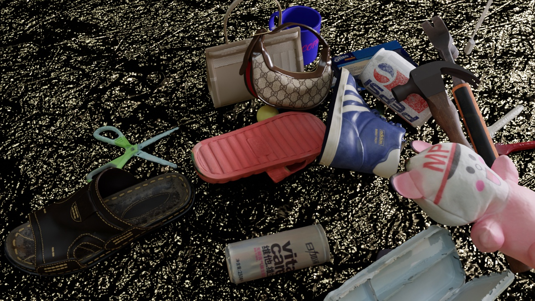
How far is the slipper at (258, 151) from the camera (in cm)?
61.2
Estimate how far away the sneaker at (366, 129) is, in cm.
61.7
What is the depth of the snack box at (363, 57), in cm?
74.6
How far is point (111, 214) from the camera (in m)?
0.507
